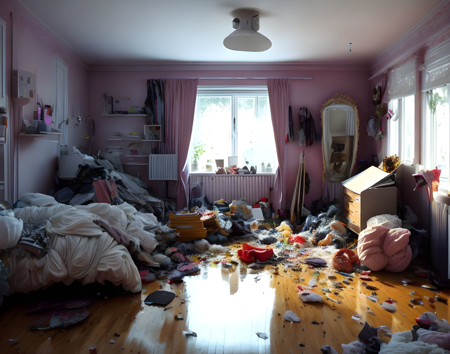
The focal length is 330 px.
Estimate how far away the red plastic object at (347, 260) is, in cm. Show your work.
Edge pixels: (332, 261), (360, 261)
Real size ≈ 29.7 cm
Size in pixels = 360 - 332 = 28 px
Depth = focal length · real size / size in pixels = 330 · 29.7 / 28 = 350.0 cm
